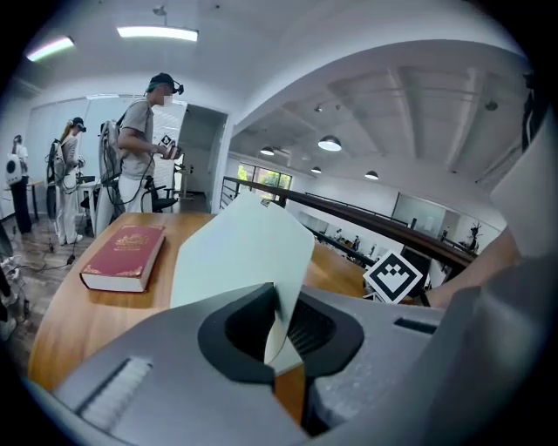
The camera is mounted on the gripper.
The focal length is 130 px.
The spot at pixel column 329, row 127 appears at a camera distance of 3.8 meters.
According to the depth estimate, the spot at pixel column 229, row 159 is 5.4 meters from the camera.
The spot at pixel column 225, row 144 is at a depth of 2.5 meters.
